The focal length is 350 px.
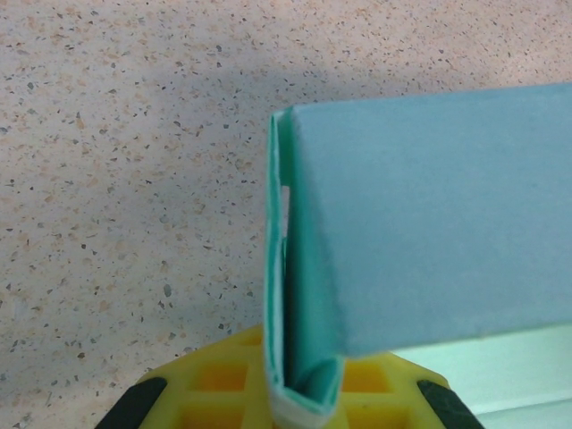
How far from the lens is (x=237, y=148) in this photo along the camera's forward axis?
0.621 feet

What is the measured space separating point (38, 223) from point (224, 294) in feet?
0.287

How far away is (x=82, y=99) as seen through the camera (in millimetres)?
173

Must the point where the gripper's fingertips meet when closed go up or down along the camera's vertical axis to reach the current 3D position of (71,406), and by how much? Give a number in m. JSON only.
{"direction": "down", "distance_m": 0.041}

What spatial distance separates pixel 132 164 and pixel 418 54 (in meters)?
0.214

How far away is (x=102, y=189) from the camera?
163 mm

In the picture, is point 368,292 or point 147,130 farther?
point 147,130

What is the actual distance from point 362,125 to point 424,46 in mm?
216

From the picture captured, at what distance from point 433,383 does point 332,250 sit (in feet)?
0.096

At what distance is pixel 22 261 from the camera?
0.145 m

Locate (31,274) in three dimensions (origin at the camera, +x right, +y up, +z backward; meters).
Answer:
(-0.107, -0.026, -0.145)

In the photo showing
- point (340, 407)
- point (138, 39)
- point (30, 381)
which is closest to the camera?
point (340, 407)

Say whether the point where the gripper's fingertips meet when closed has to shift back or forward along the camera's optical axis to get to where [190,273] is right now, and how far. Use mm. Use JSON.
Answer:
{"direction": "forward", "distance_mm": 70}

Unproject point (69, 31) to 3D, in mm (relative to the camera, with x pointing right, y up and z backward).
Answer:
(-114, 96, -182)

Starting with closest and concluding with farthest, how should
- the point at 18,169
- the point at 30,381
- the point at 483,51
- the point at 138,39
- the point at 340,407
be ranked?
the point at 340,407 → the point at 30,381 → the point at 18,169 → the point at 138,39 → the point at 483,51

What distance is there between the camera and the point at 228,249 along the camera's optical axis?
0.171 m

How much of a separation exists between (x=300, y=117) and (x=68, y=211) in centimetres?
12.3

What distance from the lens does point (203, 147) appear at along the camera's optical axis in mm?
184

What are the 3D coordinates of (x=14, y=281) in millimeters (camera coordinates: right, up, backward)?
(-112, -28, -142)

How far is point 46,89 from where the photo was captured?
169 mm

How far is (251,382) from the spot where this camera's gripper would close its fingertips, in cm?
3.2

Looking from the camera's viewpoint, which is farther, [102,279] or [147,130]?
[147,130]

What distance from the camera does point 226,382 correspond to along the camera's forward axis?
7.1cm

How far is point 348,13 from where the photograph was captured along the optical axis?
24.6cm

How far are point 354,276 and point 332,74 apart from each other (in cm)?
19.1

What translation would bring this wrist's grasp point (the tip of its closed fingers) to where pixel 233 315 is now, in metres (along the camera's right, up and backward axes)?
(-0.026, -0.013, -0.070)

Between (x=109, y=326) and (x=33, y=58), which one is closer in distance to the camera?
(x=109, y=326)
